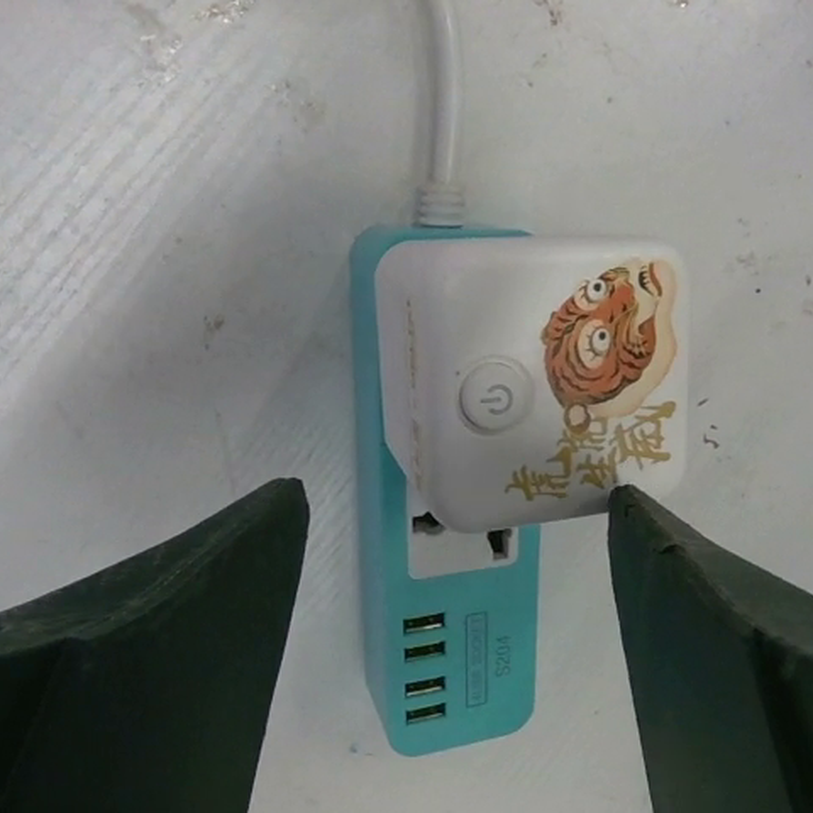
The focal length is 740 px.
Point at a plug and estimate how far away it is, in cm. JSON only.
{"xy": [530, 322], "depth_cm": 13.7}
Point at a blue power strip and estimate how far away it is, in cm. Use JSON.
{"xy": [451, 625], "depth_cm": 21.8}
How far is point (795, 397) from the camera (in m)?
0.28
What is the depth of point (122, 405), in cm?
20.1
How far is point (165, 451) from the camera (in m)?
0.21
